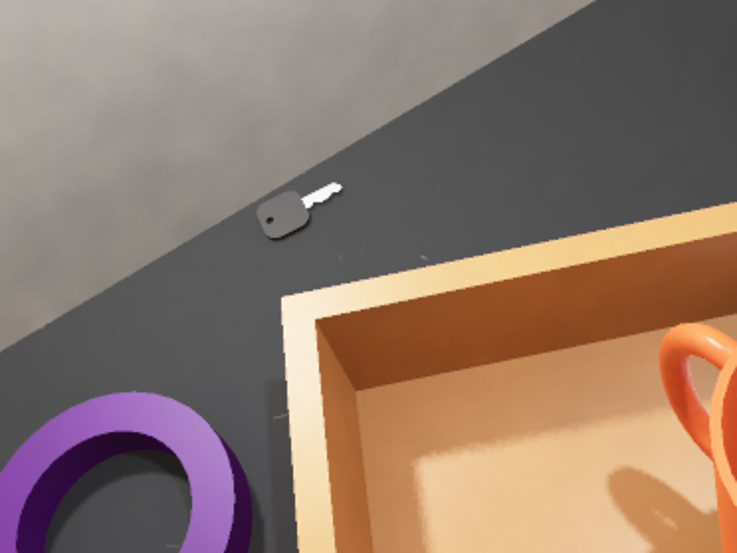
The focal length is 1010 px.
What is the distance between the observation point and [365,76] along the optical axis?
872mm

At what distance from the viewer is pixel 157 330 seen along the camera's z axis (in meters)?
0.499

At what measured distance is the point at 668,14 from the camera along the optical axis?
1.730ft

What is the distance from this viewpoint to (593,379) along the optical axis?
0.434 m

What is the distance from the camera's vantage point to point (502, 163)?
0.503 m

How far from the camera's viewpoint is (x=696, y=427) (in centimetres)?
34.6

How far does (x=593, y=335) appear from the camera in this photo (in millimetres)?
436

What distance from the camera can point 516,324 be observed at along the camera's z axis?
16.47 inches
